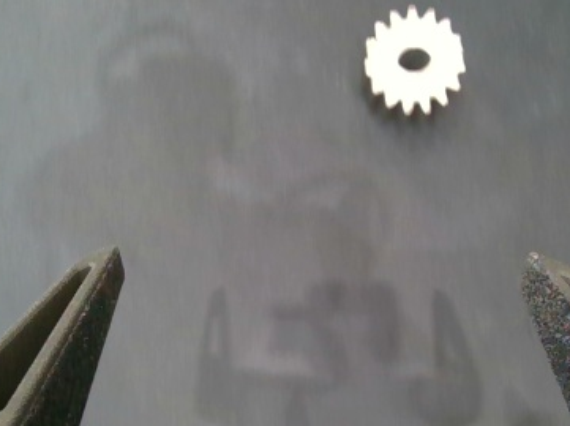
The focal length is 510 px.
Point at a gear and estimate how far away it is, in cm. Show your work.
Position in the image: (414, 62)
Endpoints: (366, 67), (461, 52)
Apparent size = sqrt((461 - 366)^2 + (67 - 52)^2) = 96 px
Physical size ≈ 4.2 cm
Depth = focal length * physical size / apparent size = 510 * 4.2 / 96 = 22.3 cm
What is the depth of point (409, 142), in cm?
24.6
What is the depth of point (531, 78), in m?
0.243
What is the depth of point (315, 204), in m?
0.248
